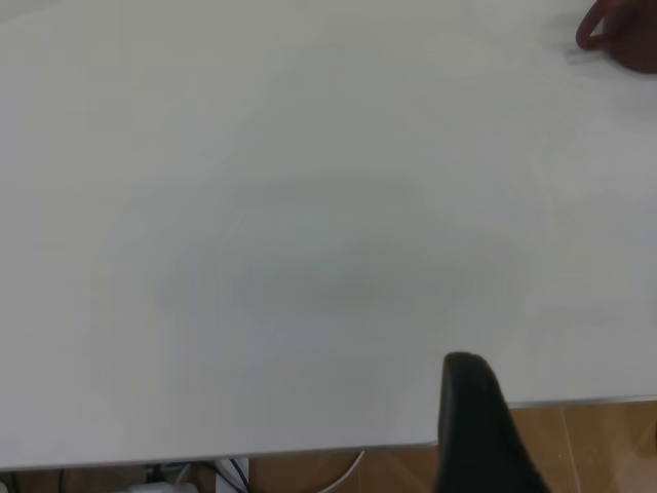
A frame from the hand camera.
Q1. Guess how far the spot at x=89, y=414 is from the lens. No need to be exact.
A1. About 460 mm

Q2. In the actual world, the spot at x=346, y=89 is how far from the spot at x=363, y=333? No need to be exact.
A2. About 240 mm

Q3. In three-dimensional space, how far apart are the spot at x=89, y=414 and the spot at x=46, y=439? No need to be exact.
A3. About 33 mm

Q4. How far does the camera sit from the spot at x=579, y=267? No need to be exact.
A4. About 502 mm

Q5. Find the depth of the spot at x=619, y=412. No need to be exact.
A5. About 1384 mm

